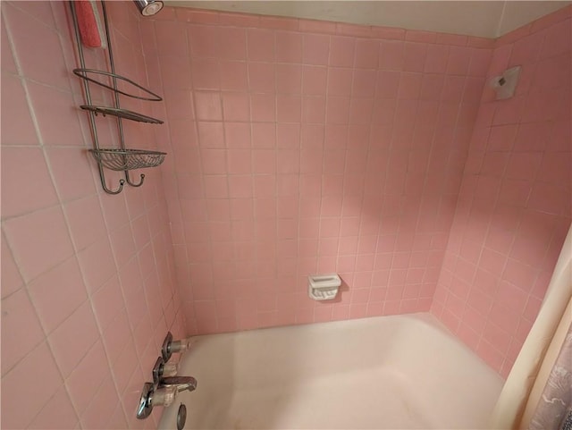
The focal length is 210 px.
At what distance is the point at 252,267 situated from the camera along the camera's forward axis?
1023mm

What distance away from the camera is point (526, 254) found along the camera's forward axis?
79cm

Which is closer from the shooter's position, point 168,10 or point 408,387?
point 168,10

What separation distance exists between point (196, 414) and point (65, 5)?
138cm

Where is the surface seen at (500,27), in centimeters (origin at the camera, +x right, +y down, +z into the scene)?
(84, -74, 84)

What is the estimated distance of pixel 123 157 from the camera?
539mm

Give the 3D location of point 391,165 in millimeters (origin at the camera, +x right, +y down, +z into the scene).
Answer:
(483, -224, 970)

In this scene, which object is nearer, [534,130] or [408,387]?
[534,130]

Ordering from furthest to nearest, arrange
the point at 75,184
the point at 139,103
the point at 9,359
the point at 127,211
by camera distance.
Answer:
the point at 139,103 > the point at 127,211 > the point at 75,184 > the point at 9,359

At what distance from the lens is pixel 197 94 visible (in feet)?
2.57

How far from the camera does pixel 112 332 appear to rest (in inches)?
20.1

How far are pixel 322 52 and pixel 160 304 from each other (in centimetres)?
112

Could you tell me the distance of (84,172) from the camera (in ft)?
1.45

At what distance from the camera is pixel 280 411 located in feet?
3.48

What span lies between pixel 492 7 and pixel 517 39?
158 mm

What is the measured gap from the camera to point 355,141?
917 millimetres

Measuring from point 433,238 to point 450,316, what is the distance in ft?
1.42

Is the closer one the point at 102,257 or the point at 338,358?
the point at 102,257

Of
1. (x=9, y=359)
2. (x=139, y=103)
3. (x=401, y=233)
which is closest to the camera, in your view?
(x=9, y=359)

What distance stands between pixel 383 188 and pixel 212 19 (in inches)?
36.7

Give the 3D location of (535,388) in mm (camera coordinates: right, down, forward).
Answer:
(684, 475, 582)

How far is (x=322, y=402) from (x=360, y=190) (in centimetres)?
111

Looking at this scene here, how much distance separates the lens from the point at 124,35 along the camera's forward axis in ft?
2.05
